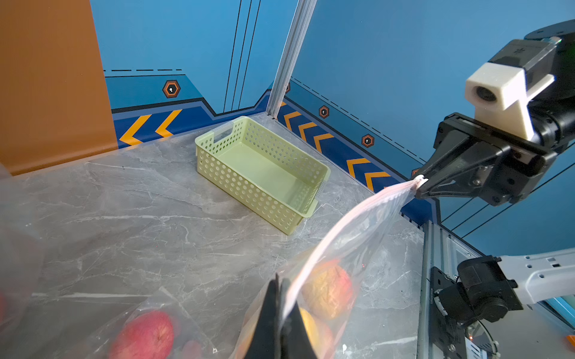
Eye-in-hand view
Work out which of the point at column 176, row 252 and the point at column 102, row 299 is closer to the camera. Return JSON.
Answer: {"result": "point at column 102, row 299"}
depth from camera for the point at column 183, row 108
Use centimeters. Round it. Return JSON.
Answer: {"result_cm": 57}
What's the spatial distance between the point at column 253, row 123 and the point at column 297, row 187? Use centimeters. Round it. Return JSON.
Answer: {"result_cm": 22}
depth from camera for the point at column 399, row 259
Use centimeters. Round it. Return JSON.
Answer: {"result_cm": 53}
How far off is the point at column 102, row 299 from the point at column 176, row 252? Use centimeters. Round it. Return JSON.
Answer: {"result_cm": 10}
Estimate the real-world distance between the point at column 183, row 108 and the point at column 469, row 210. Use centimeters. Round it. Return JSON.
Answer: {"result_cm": 91}
